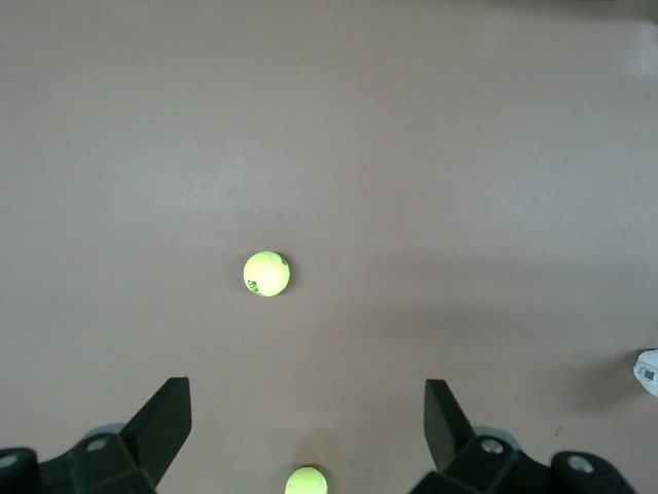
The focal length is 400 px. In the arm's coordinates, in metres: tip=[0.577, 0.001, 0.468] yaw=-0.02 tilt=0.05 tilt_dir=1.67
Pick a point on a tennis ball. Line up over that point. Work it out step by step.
Tennis ball: at (265, 268)
Where the gripper would land: (328, 279)
Gap right in the image ≈ -0.091 m
Gap up in the image ≈ 0.024 m
Image right, in the arm's axes = (cos(yaw), sin(yaw)) = (cos(-0.02), sin(-0.02)) = (1.000, -0.020)
Image up, in the arm's axes = (-sin(yaw), cos(yaw)) = (0.020, 1.000)
Move = gap right * image right + gap up * image up = -0.091 * (1.000, -0.020) + 0.024 * (0.020, 1.000) = (-0.091, 0.026) m
New position = tip + move = (0.577, 0.001) + (-0.091, 0.026) = (0.486, 0.027) m
Distance to move = sqrt((-0.091)^2 + 0.026^2) = 0.095 m
Lined up before the move (within 0.02 m)? 0.095 >= 0.02, so no
